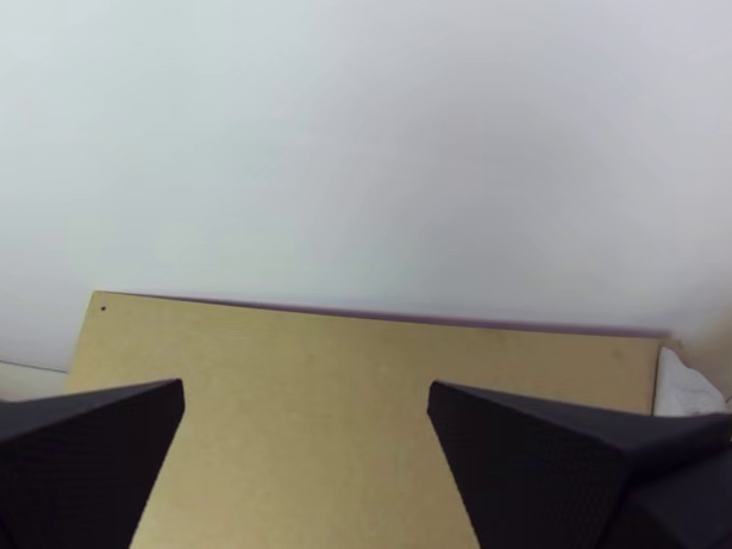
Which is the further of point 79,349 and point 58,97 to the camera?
point 79,349

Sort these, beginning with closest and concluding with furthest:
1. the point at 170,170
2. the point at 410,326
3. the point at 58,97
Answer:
the point at 58,97
the point at 170,170
the point at 410,326

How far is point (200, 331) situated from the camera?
49.1cm

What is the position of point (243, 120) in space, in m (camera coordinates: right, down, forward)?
(-0.105, -0.138, 0.336)

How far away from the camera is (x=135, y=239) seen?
424 mm

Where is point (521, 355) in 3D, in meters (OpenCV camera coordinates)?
(0.252, 0.126, 0.618)

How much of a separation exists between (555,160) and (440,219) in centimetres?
15.1

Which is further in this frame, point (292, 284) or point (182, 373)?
point (292, 284)

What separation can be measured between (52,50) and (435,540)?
0.64 meters

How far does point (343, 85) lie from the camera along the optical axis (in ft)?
1.06

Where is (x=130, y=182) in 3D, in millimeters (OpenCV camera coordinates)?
(-237, -96, 363)

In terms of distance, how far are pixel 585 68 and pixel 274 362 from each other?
484mm

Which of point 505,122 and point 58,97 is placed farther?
point 505,122

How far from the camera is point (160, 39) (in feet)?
0.85

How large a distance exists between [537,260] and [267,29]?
45.1cm

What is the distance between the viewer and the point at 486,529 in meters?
0.08

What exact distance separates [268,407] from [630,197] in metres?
0.54

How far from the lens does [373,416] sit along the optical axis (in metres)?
0.49

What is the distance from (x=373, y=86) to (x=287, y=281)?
0.923 feet

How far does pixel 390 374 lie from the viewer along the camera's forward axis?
0.53m

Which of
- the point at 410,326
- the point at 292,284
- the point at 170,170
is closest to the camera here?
the point at 170,170

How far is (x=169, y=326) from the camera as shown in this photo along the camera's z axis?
48.1 centimetres

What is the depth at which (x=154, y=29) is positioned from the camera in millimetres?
252
